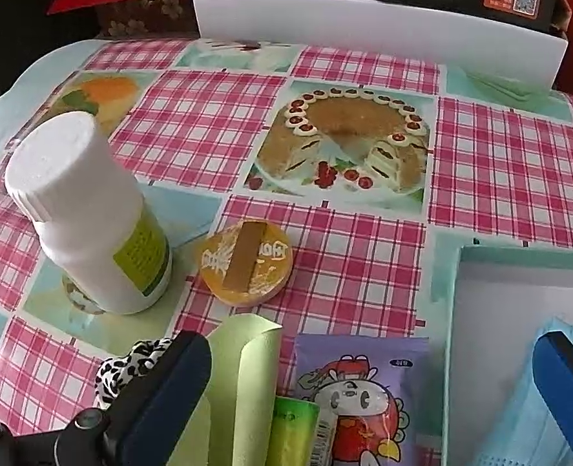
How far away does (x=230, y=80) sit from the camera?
0.313m

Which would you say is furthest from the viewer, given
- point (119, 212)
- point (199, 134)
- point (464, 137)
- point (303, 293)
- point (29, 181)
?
point (199, 134)

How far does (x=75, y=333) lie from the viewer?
205mm

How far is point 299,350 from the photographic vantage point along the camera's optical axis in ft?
0.585

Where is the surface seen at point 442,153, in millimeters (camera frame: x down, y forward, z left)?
(-54, 248, -104)

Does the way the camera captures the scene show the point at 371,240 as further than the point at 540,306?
Yes

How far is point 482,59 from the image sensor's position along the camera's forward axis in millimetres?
324

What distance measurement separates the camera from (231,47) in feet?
1.134

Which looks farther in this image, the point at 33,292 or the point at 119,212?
the point at 33,292

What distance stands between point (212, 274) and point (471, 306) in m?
0.132

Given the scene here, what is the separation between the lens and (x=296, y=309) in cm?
19.9

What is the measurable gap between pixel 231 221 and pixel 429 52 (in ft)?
0.850

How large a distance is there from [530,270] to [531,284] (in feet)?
0.040

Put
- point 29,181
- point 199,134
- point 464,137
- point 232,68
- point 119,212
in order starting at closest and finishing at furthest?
point 29,181, point 119,212, point 464,137, point 199,134, point 232,68

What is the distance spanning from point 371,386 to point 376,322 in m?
0.043

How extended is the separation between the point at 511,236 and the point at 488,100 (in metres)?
0.130

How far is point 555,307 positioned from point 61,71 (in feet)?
1.661

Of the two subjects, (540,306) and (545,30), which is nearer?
(540,306)

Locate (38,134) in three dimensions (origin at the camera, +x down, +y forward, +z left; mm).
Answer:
(-42, 151, 115)

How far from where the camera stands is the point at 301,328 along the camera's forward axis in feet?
0.633

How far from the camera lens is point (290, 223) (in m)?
0.231

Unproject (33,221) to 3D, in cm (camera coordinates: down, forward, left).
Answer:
(-0.4, 14.5, 10.9)

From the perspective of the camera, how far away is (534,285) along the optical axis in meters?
0.181
